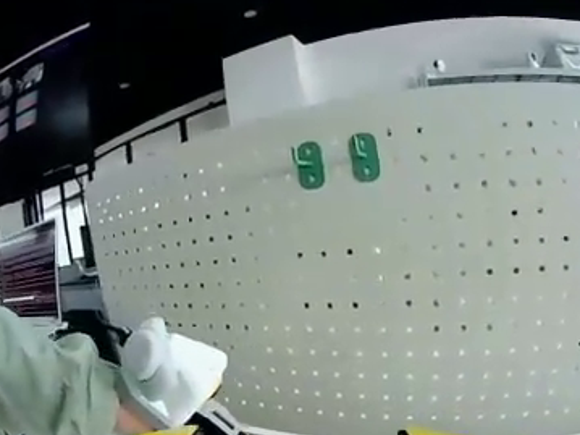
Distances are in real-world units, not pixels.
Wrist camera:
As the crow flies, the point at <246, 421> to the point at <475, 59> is two hundred ninety-three centimetres.
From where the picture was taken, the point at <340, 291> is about thirty-two centimetres away.
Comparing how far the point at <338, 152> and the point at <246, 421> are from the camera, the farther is the point at <246, 421>.
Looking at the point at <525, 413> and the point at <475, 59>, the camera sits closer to the point at <525, 413>.
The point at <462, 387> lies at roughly twenty-seven centimetres from the camera.
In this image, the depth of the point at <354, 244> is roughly thirty-one centimetres.
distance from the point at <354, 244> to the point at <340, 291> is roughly five centimetres
